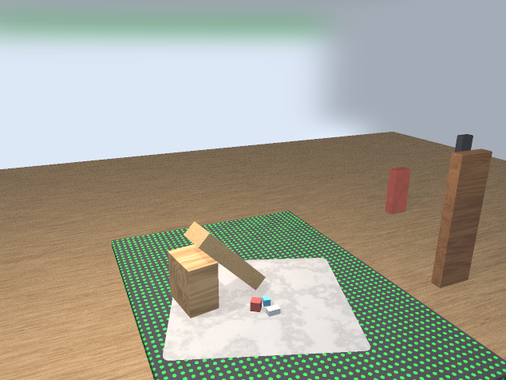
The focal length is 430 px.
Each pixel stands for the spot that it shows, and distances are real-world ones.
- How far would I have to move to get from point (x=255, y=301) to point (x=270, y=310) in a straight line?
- 2 inches
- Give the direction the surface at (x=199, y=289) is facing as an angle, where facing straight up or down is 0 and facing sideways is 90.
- 90 deg
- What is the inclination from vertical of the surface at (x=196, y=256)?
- 90 deg
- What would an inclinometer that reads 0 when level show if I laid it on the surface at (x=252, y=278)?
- 90 deg
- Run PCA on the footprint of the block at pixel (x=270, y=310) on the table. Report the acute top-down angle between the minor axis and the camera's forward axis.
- 24 deg
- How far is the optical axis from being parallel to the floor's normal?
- 71 deg
